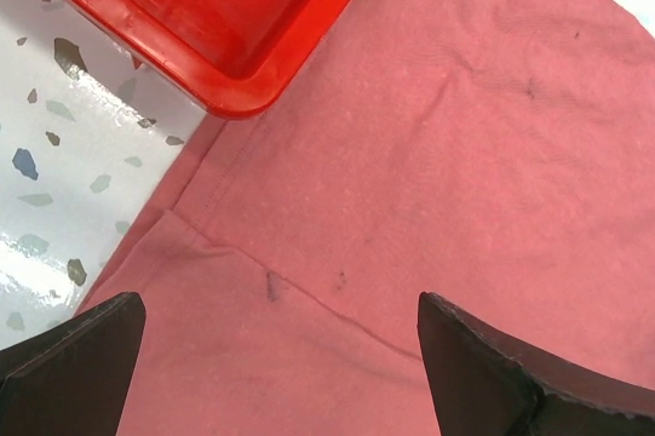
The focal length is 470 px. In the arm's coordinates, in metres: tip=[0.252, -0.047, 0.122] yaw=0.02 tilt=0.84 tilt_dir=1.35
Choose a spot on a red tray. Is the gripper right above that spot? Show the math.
Red tray: at (225, 10)
Going straight down, the gripper lands at: (232, 265)
Gap right in the picture ≈ -0.004 m
Gap up in the picture ≈ 0.134 m
Picture right, in the arm's axes = (cos(yaw), sin(yaw)) = (cos(0.02), sin(0.02)) = (1.000, 0.020)
Picture up, in the arm's axes = (-sin(yaw), cos(yaw)) = (-0.020, 1.000)
Move = gap right × picture right + gap up × picture up = -0.004 × (1.000, 0.020) + 0.134 × (-0.020, 1.000) = (-0.007, 0.134) m
Target = tip + move = (0.252, -0.047) + (-0.007, 0.134) = (0.245, 0.087) m
Length of the move = √((-0.007)² + 0.134²) = 0.134 m
Lined up (within 0.02 m)? 0.134 ≥ 0.02, so no
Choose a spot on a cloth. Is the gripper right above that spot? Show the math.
Cloth: at (475, 143)
Going straight down, the gripper lands at: (232, 265)
Gap right in the picture ≈ 0.151 m
Gap up in the picture ≈ 0.073 m
Picture right, in the arm's axes = (cos(yaw), sin(yaw)) = (cos(0.02), sin(0.02)) = (1.000, 0.020)
Picture up, in the arm's axes = (-sin(yaw), cos(yaw)) = (-0.020, 1.000)
Move = gap right × picture right + gap up × picture up = 0.151 × (1.000, 0.020) + 0.073 × (-0.020, 1.000) = (0.150, 0.076) m
Target = tip + move = (0.252, -0.047) + (0.150, 0.076) = (0.402, 0.029) m
Length of the move = √(0.150² + 0.076²) = 0.168 m
Lined up (within 0.02 m)? 0.168 ≥ 0.02, so no
